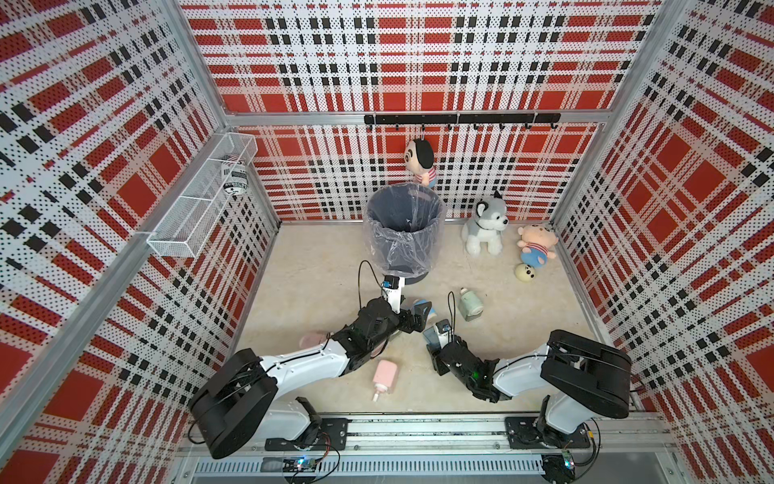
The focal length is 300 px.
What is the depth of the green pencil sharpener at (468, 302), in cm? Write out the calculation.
Edges: (461, 287), (476, 317)
Real size ≈ 10.1 cm
Size in pixels = sqrt((476 - 461)^2 + (317 - 287)^2) = 34 px
Depth = focal length * real size / size in pixels = 300 * 10.1 / 34 = 89.1 cm
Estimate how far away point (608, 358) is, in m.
0.477
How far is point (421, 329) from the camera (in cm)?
74.0
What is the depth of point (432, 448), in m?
0.742
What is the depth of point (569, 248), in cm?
120.3
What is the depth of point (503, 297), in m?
1.021
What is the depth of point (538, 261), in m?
1.027
